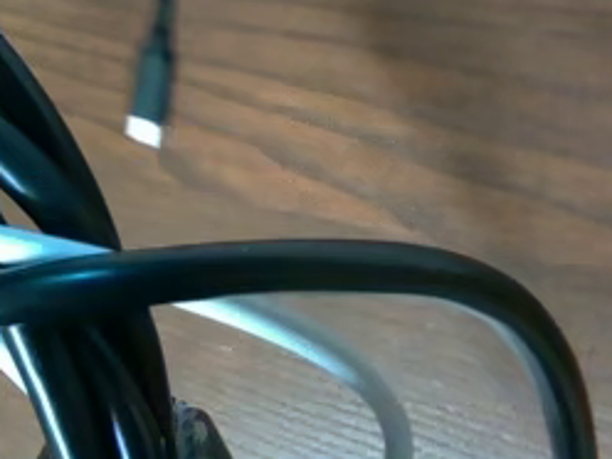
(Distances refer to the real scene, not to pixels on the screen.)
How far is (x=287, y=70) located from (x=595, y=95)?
9.8 cm

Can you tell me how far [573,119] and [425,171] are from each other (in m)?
0.044

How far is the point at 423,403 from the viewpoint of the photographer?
25.9cm

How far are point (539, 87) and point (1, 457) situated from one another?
0.797 ft

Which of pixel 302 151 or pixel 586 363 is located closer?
pixel 586 363

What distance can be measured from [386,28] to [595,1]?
0.202 ft

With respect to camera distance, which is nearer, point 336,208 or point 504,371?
point 504,371

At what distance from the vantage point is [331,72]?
288 millimetres

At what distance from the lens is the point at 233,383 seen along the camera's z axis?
28.3 centimetres

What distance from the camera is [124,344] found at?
3.26 inches

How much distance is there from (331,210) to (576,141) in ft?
0.245

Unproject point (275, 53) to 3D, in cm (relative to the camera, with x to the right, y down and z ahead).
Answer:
(-1.2, -6.5, 29.7)

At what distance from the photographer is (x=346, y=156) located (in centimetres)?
28.1

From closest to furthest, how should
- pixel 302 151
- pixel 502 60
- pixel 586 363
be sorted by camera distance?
pixel 586 363 → pixel 502 60 → pixel 302 151

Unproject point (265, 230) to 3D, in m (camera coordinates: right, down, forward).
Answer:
(-0.015, 0.000, 0.288)

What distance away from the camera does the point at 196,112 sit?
12.06 inches

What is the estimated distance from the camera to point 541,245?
0.835 ft

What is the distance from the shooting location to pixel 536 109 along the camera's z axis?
26.1 cm

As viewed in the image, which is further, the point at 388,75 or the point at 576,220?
the point at 388,75

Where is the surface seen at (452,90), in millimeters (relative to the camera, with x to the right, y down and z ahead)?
(45, -45, 272)

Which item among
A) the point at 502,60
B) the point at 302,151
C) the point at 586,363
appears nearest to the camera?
the point at 586,363

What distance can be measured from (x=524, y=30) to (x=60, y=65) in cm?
18.5

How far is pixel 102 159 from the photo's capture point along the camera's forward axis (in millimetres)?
319
